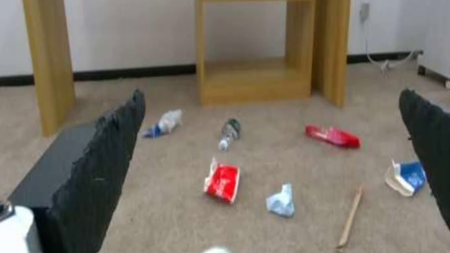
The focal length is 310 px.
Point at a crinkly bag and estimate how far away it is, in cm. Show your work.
Pixel: (221, 185)
Edge pixels: (208, 176), (238, 186)
Size in the image = sqrt((238 - 208)^2 + (186 - 176)^2) = 32 px
Physical size: about 9.6 cm
Distance = focal length * physical size / size in the image = 310 * 9.6 / 32 = 93.0 cm
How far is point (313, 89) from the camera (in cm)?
178.4
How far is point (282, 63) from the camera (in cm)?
188.5
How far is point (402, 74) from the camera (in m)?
2.06
